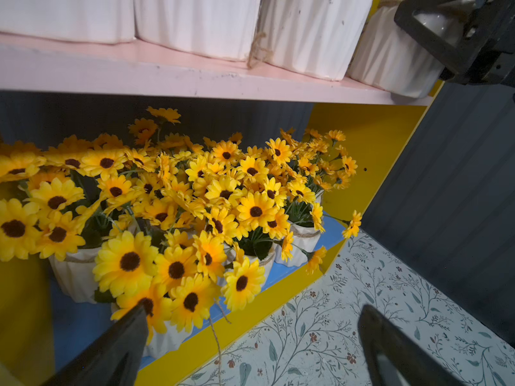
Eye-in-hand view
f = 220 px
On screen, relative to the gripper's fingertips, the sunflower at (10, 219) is higher.
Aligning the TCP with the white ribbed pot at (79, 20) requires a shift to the left.
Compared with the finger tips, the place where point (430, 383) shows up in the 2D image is lower.
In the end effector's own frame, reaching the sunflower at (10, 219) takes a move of 6.3 in left, 0.3 in up and 2.3 in forward.
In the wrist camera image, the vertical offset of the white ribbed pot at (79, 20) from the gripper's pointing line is 4.2 in up.
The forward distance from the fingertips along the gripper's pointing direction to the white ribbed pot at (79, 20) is 1.6 in.
